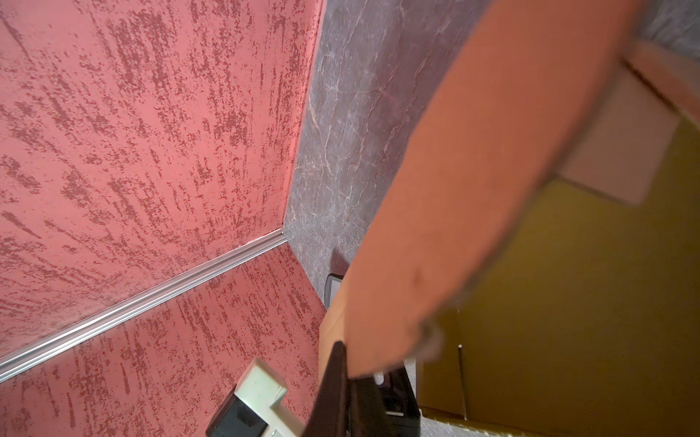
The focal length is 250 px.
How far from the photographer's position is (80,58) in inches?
8.89

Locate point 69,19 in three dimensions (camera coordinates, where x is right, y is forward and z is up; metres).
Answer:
(-0.231, 0.204, 0.150)

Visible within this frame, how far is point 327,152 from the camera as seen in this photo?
0.403m

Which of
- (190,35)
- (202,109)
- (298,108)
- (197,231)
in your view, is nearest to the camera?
(190,35)

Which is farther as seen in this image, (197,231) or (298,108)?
(197,231)

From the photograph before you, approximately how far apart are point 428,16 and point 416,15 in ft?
0.042

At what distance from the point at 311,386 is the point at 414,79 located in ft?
2.255

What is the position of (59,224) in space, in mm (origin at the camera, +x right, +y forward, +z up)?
(-393, 336, -16)

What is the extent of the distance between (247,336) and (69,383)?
345 millimetres

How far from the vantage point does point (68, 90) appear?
0.237 meters

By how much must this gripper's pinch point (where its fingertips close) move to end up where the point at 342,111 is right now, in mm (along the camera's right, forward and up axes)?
(-4, 245, 180)

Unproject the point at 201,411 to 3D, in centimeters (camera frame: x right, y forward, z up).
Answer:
(-32.3, 54.8, -41.8)

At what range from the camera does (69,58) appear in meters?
0.221

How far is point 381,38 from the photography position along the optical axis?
25.1 cm

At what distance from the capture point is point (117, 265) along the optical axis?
1.554ft

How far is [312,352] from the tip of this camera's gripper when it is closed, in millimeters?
661

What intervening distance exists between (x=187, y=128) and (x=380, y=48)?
0.906 feet

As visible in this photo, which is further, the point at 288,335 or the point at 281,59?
the point at 288,335

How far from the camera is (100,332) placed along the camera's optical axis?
0.560m

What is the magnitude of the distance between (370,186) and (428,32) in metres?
0.179

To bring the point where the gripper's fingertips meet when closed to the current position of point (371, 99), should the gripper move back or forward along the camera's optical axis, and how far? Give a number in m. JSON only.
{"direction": "forward", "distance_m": 0.197}

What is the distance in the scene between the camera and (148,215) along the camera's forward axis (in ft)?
1.380

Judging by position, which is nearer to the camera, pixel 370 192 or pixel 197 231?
pixel 370 192

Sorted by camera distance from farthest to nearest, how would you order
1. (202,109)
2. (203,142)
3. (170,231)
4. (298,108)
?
(170,231) > (298,108) > (203,142) > (202,109)

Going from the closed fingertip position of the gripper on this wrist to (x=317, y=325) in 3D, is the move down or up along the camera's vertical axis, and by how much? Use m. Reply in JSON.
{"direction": "down", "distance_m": 0.255}

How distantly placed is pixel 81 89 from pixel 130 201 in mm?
181

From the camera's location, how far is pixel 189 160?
385mm
